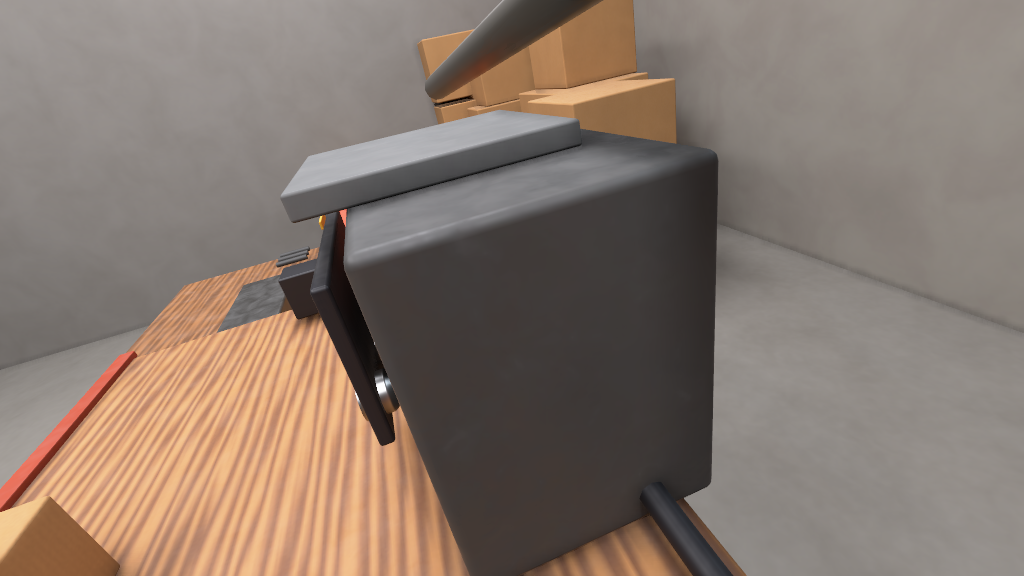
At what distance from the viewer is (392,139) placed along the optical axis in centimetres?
65.5

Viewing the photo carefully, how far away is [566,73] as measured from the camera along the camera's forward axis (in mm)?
2677

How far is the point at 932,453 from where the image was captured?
1.43m

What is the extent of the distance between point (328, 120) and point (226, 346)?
287.0cm

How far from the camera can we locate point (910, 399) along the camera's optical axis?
64.19 inches

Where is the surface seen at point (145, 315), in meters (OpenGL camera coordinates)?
(-3.064, -0.230, -3.681)

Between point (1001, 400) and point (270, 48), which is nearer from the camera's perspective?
point (1001, 400)

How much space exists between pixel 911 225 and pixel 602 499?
2425mm

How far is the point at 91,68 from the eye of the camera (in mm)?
2993

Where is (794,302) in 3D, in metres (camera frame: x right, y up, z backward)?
(1.464, -0.075, -2.282)

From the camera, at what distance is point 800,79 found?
7.746 ft

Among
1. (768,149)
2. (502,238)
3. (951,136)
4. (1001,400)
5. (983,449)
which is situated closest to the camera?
(502,238)

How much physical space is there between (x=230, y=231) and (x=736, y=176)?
391.9cm

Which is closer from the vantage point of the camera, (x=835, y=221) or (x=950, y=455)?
(x=950, y=455)

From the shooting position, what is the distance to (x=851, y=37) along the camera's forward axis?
6.773 ft

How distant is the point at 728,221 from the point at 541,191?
3260 mm

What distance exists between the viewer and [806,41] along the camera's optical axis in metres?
2.27

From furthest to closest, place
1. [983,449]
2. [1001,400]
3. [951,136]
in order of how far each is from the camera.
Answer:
[951,136]
[1001,400]
[983,449]

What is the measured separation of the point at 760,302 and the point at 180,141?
4097 mm

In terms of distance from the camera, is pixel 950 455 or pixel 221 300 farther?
pixel 221 300

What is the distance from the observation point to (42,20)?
2.83m

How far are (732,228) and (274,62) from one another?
11.819 feet

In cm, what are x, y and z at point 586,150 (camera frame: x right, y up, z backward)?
(8.0, 14.7, -47.2)
